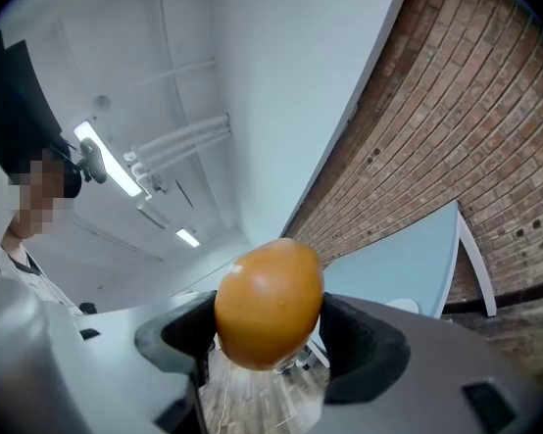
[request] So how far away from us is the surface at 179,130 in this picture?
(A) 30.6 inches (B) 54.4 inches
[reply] B
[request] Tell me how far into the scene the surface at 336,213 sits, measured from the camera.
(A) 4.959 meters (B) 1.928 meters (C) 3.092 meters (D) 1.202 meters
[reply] D
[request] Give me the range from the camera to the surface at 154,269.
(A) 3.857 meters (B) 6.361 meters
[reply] A
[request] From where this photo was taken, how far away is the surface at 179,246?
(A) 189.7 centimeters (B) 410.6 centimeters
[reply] B
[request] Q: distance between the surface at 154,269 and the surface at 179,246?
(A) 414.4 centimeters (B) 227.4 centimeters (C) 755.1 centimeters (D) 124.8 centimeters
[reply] D
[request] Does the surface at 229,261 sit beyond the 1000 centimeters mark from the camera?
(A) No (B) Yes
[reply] A
